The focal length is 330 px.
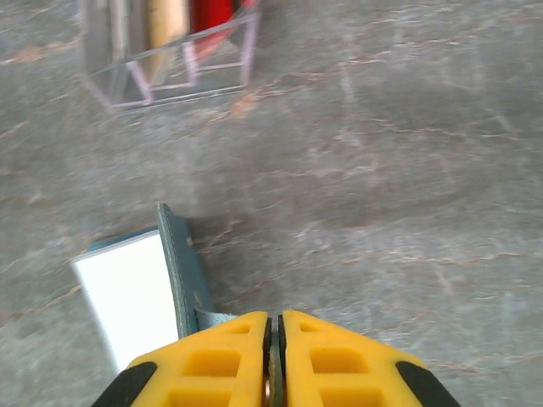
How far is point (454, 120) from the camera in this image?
0.585 ft

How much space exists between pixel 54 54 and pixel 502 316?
1.053 ft

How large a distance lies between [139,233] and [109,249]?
27 millimetres

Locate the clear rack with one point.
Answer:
[182,80]

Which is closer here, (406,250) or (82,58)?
(406,250)

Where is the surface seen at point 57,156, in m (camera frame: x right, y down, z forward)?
(-0.148, -0.030, 0.224)

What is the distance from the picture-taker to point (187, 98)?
20.8cm

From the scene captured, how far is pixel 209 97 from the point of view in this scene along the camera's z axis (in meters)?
0.206

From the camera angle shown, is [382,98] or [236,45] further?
[382,98]

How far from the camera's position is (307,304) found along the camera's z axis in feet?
0.616

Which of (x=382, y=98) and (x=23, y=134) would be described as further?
(x=23, y=134)

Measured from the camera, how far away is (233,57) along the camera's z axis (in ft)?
0.550

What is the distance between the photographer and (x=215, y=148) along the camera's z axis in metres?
0.203

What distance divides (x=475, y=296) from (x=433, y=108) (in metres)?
0.102

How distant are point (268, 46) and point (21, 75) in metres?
0.179

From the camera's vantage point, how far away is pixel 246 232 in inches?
7.74

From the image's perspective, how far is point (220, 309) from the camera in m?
0.197

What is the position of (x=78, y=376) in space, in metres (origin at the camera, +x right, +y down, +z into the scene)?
(-0.127, 0.114, 0.212)
